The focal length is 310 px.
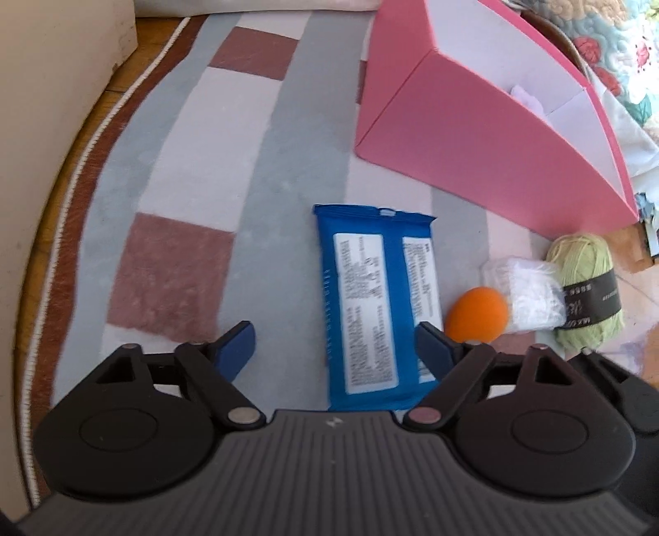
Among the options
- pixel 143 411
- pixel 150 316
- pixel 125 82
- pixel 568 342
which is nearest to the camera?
pixel 143 411

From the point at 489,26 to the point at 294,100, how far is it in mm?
236

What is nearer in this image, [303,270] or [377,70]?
[303,270]

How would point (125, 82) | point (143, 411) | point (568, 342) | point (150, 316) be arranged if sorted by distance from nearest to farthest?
point (143, 411), point (150, 316), point (125, 82), point (568, 342)

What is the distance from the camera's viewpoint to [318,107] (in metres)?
0.214

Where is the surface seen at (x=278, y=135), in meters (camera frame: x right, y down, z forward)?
(-0.037, -0.082, 0.197)

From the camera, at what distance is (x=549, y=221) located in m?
0.229

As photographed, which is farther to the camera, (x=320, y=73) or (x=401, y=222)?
(x=320, y=73)

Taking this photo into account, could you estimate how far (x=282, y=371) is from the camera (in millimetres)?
157

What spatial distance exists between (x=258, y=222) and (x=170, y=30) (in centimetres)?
21.6

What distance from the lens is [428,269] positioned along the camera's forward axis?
0.181 metres

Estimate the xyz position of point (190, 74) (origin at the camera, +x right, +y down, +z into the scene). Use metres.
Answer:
(-0.110, -0.140, 0.189)

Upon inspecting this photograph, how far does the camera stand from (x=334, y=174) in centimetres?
20.2

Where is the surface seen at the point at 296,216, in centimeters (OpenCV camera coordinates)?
(-2.2, -2.3, 18.5)

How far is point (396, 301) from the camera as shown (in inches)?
6.57

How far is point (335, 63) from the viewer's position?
23.6 cm

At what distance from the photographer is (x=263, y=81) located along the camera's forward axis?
0.677 feet

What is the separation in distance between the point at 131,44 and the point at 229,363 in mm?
267

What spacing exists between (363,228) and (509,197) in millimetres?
131

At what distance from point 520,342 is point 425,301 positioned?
12.6 centimetres

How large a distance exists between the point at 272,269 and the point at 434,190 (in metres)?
0.140

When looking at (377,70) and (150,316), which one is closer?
(150,316)

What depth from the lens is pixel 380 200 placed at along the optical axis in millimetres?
208
